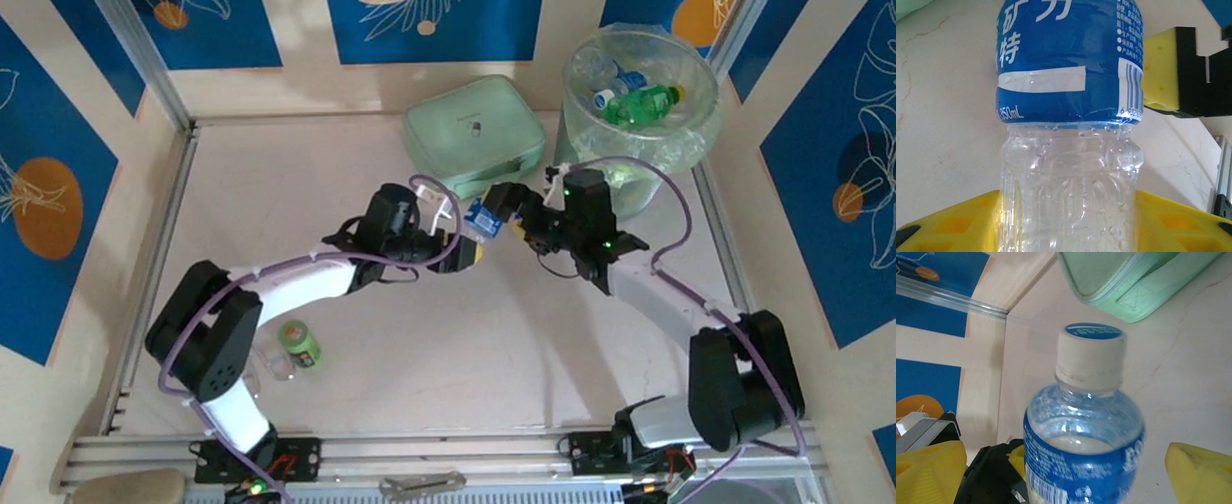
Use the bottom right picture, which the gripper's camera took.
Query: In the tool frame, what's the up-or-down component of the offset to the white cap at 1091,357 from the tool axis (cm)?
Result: 4.3 up
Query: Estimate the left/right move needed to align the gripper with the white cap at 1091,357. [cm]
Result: 1.0 to the right
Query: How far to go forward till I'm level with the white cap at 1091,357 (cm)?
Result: 0.7
